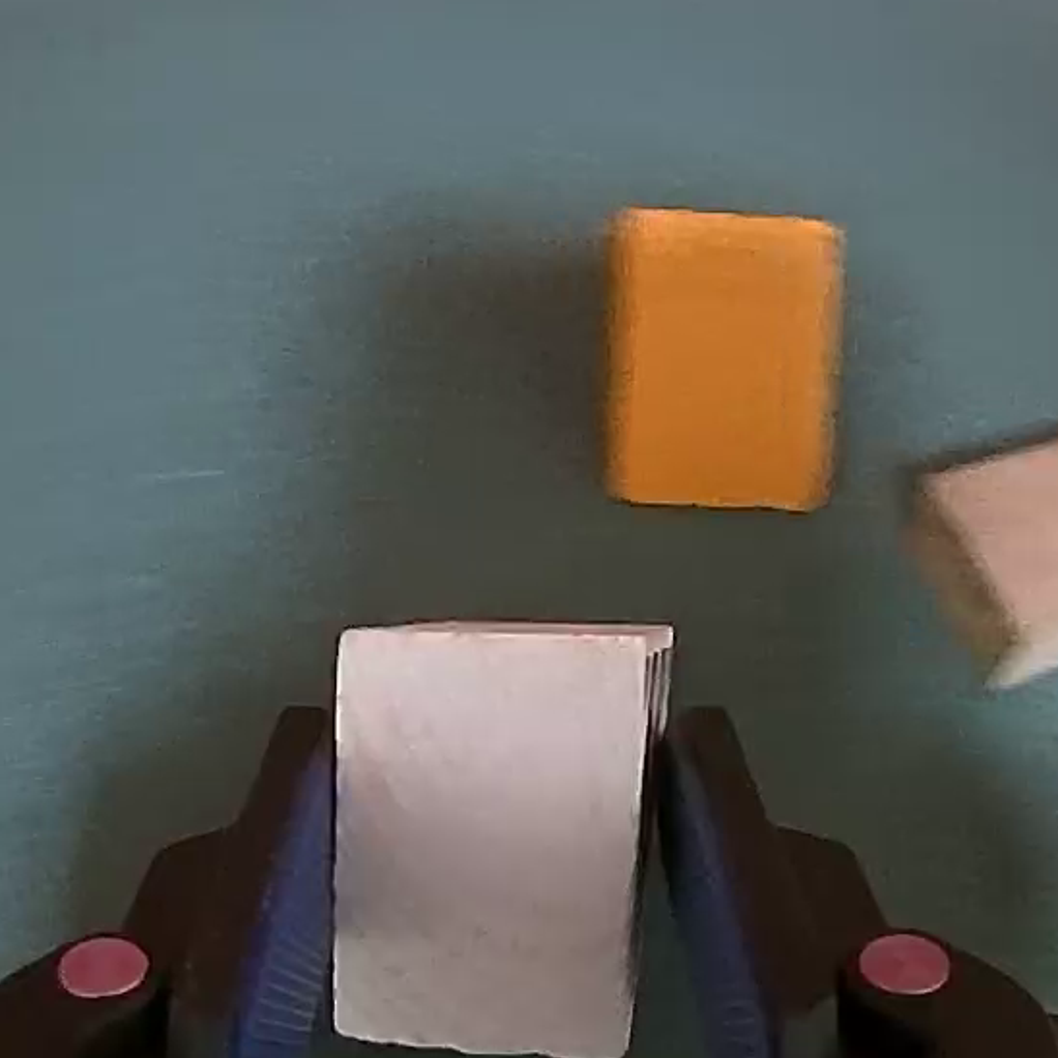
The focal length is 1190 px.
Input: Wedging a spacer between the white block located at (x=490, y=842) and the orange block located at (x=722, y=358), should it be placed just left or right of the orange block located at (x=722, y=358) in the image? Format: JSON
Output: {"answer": "left"}
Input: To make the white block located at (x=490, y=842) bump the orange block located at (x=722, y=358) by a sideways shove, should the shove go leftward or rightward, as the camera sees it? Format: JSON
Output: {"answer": "rightward"}
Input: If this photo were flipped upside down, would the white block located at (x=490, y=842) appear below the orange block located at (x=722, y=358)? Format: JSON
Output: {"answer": "no"}
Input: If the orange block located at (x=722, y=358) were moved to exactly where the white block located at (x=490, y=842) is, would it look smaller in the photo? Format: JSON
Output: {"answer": "no"}
